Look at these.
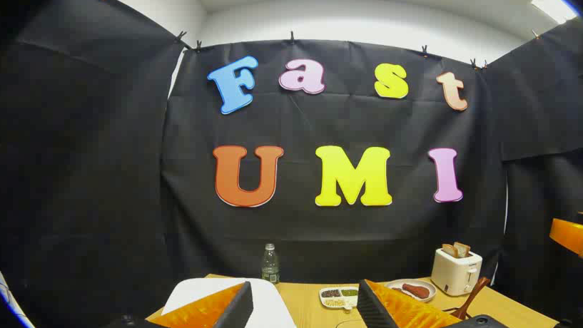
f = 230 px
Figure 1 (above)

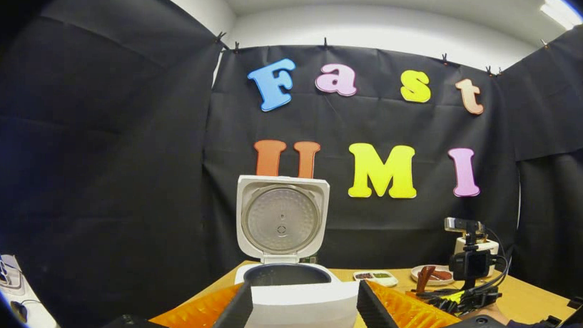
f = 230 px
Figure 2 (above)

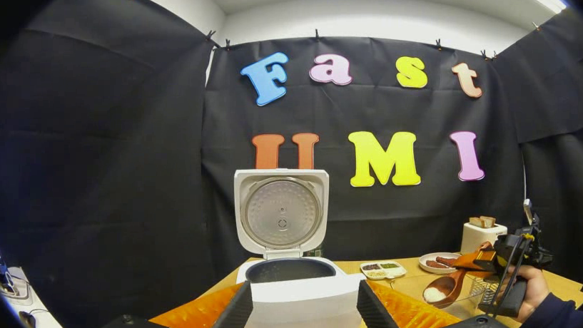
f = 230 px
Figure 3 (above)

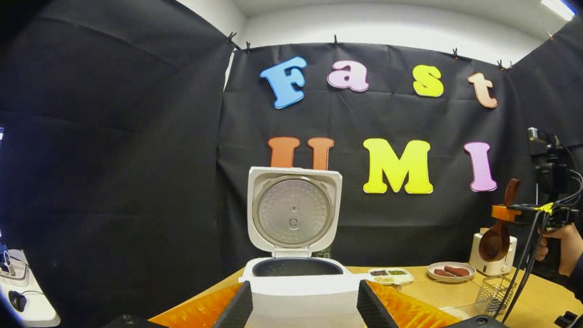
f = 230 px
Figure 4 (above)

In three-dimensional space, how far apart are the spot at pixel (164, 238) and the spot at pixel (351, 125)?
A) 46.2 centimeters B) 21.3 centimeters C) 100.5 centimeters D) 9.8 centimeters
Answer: C
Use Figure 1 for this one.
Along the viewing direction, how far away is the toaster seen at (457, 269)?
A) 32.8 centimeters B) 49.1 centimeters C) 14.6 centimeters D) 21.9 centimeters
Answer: B
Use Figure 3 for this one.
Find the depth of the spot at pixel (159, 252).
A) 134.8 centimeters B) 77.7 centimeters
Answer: B
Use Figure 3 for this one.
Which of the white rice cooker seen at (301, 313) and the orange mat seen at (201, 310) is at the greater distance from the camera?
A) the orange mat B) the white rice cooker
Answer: B
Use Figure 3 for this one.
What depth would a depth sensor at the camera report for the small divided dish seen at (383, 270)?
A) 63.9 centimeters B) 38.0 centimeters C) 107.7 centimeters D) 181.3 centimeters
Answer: A
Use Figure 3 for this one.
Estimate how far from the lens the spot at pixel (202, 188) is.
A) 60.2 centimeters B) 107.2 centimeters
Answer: B
